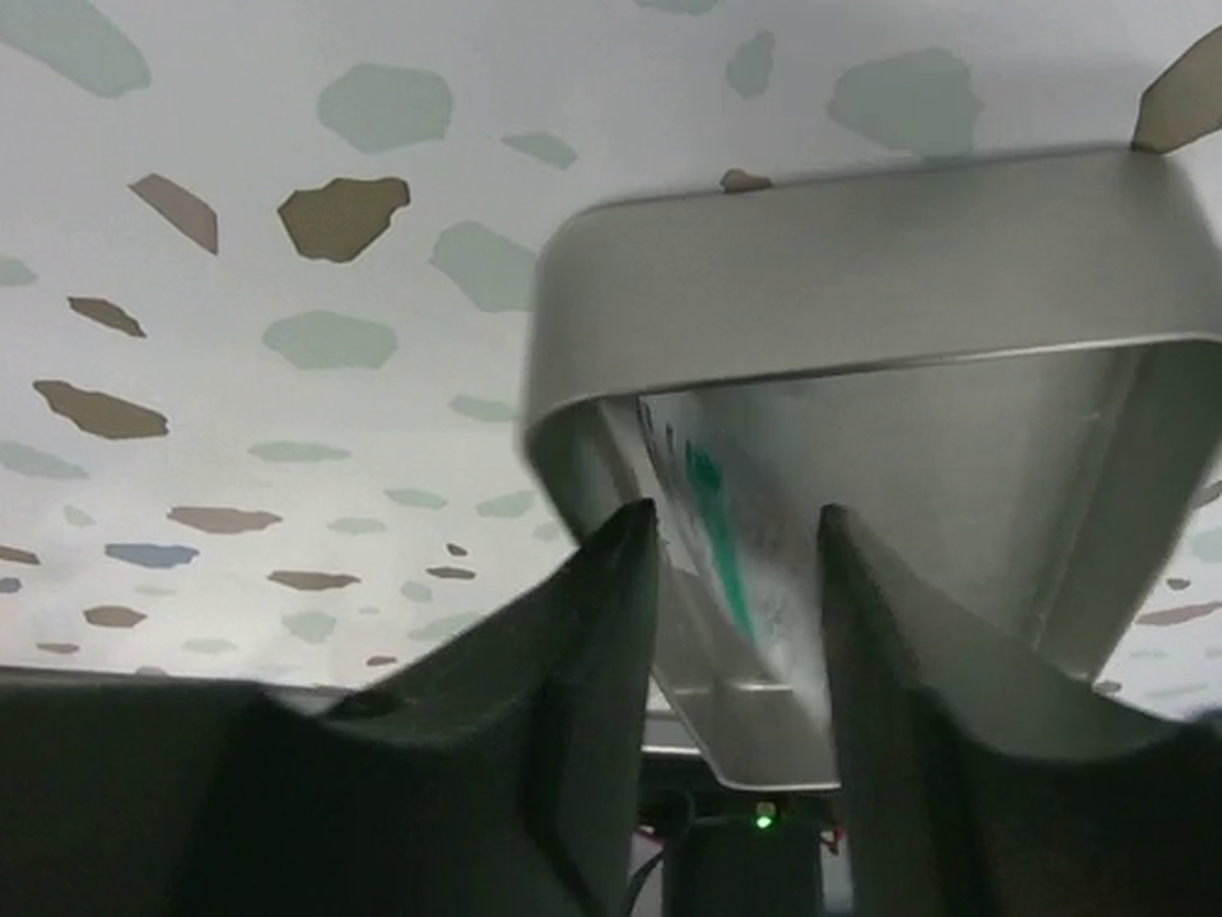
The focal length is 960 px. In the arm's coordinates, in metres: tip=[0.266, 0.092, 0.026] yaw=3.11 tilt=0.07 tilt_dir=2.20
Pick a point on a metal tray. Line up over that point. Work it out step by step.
Metal tray: at (1047, 376)
Spot straight below the gripper: (732, 461)
Gap right in the picture ≈ 0.049 m
Gap up in the picture ≈ 0.016 m
Picture right, in the arm's axes = (cos(yaw), sin(yaw)) = (cos(3.11), sin(3.11)) = (-1.000, 0.032)
Picture up, in the arm's axes = (-sin(yaw), cos(yaw)) = (-0.032, -1.000)
Move = gap right · picture right + gap up · picture up = 0.049 · (-1.000, 0.032) + 0.016 · (-0.032, -1.000) = (-0.050, -0.014) m
New position = tip + move = (0.266, 0.092) + (-0.050, -0.014) = (0.216, 0.078) m
Distance to move = √((-0.050)² + (-0.014)²) = 0.052 m
Lined up already (within 0.02 m)? 0.052 ≥ 0.02, so no
